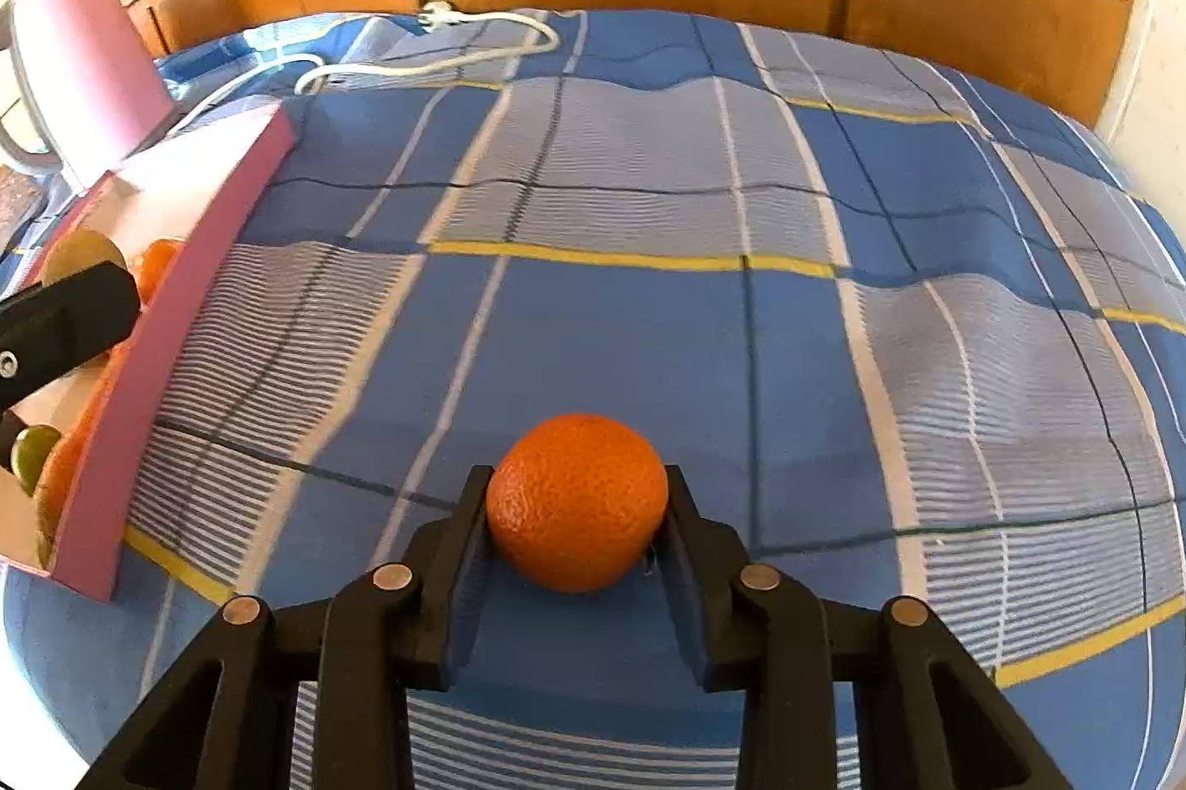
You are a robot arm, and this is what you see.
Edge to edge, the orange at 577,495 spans 33 millimetres.
